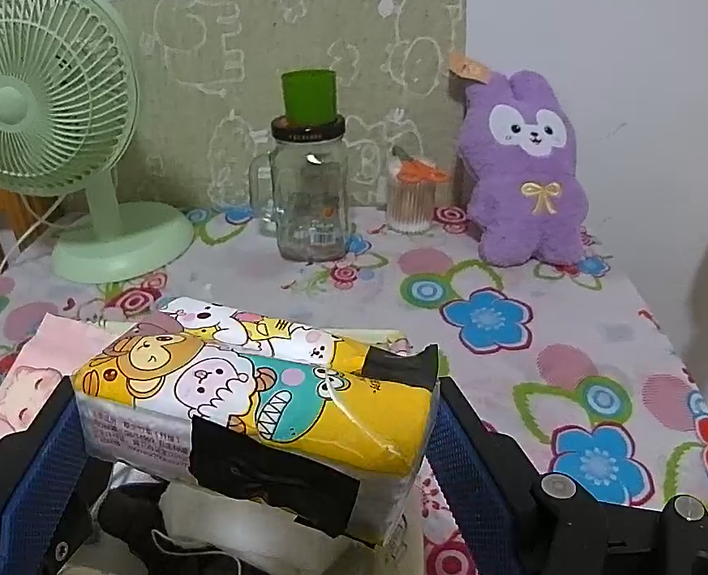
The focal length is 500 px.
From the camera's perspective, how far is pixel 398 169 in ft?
1.76

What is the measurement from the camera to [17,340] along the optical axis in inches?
15.30

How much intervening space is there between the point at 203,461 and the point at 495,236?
450mm

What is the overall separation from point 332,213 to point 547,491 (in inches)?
16.69

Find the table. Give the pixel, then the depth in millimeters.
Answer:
[544,370], 375 millimeters

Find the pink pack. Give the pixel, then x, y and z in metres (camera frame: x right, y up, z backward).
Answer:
(26, 385), at (-0.098, -0.032, -0.126)

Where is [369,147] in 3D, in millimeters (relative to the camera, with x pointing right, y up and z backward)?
(22, 170, -595)

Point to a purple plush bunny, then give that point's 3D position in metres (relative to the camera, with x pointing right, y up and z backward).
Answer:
(529, 167), at (0.183, 0.118, -0.480)

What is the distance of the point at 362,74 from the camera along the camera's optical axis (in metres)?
0.55

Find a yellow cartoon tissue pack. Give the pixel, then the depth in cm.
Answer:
(262, 385), 9.4 cm

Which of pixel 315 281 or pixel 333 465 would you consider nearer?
pixel 333 465

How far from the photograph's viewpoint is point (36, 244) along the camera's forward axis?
1.790 feet

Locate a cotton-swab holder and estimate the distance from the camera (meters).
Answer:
[410, 199], 0.543 meters

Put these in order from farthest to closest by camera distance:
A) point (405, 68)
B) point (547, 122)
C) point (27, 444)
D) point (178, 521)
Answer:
point (405, 68) > point (547, 122) > point (178, 521) > point (27, 444)

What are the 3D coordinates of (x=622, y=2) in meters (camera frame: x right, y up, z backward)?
(0.357, 0.338, -0.486)

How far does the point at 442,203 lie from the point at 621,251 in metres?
0.30

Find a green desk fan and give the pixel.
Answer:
(42, 118)

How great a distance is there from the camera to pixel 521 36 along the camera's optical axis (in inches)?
20.39

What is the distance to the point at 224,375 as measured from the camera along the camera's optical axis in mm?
95

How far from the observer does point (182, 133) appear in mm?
580

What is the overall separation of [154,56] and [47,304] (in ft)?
1.06

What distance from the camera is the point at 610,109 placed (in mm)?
563

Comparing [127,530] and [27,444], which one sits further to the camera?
[127,530]
